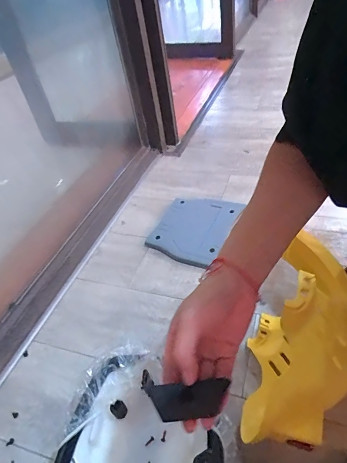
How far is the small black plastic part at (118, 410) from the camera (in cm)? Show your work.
Opposite edges: (113, 402), (124, 418)
True size ~ 3.3 cm
Apparent size = sqrt((124 - 113)**2 + (418 - 402)**2) = 19 px
Focal length ~ 320 px
Depth = focal length * true size / apparent size = 320 * 3.3 / 19 = 55.6 cm
